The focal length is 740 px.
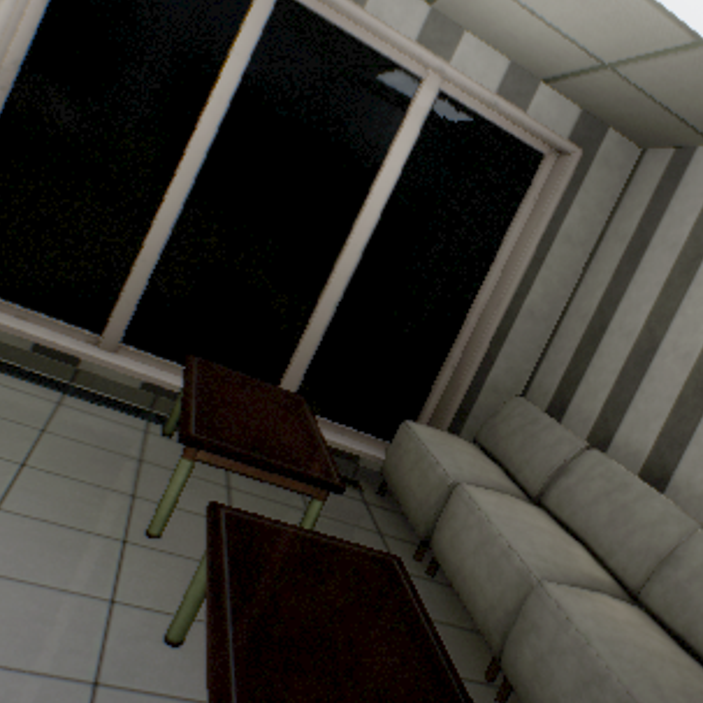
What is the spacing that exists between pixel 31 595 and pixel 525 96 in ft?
14.5

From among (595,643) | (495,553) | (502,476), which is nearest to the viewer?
(595,643)

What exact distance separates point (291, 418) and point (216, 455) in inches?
37.1

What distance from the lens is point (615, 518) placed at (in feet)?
12.9

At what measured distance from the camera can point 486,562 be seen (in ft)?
12.5

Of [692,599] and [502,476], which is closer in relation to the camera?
[692,599]

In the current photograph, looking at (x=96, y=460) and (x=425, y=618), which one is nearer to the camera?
(x=425, y=618)

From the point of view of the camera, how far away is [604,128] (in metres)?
5.53

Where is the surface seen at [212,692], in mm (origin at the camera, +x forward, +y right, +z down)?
(1864, -311, 815)

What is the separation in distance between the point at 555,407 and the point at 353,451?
1.55 meters

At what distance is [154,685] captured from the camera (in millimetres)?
2660

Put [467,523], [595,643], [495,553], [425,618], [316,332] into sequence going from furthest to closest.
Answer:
[316,332], [467,523], [495,553], [595,643], [425,618]

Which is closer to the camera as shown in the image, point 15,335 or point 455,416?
point 15,335

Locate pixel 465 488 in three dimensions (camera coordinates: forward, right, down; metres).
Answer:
(4.42, 0.71, 0.83)

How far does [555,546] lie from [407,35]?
354 cm

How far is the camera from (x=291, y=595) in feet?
8.01

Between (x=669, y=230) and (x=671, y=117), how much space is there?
0.75 metres

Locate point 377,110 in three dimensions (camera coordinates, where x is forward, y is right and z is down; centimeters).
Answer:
(542, 23, -172)

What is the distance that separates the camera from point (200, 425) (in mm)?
3723

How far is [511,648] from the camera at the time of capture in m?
3.32

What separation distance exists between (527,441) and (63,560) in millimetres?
3003

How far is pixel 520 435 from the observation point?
17.1 ft

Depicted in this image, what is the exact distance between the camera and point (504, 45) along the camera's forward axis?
5044 mm
